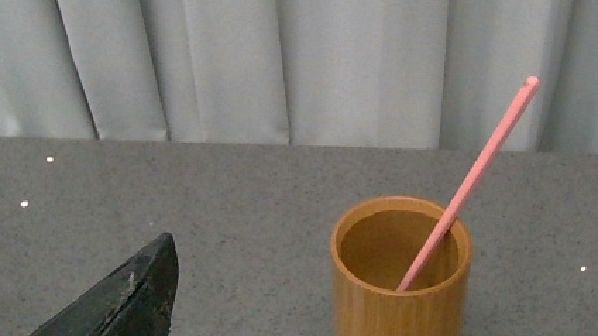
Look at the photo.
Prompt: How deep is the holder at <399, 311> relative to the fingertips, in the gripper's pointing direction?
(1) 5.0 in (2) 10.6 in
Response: 1

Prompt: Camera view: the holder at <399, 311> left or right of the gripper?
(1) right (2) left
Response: 1

